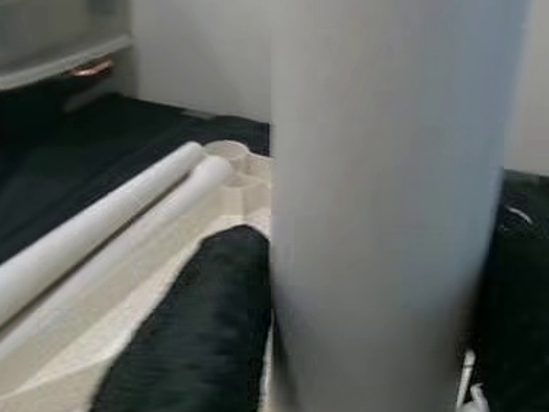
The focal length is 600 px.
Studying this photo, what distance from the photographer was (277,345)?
0.297 feet

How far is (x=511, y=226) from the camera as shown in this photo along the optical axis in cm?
8.1

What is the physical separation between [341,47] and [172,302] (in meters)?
0.036

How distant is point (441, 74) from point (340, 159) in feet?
0.050

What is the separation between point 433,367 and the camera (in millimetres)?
84

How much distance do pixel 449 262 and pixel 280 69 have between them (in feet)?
0.108

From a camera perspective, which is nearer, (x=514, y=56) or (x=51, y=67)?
(x=514, y=56)

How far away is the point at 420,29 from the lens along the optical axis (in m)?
0.063

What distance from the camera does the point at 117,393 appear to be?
0.062m

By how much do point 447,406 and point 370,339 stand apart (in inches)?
0.89

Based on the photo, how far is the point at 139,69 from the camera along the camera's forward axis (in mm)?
832

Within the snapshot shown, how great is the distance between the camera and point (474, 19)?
0.063m

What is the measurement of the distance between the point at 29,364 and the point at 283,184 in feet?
1.186

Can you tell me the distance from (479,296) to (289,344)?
1.11 inches

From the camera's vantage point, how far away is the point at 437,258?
0.074 metres

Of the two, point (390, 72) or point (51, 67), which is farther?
point (51, 67)

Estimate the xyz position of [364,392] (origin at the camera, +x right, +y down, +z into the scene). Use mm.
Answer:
(13, 26, 84)

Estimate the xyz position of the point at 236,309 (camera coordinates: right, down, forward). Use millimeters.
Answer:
(-4, 12, 72)

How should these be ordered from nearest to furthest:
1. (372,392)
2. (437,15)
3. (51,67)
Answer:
(437,15) → (372,392) → (51,67)

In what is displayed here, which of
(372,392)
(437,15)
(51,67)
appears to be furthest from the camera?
(51,67)

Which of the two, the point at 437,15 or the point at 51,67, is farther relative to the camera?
the point at 51,67

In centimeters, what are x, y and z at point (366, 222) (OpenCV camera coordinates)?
(1.1, 0.2, 7.2)

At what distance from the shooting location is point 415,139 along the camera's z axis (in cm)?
6.7
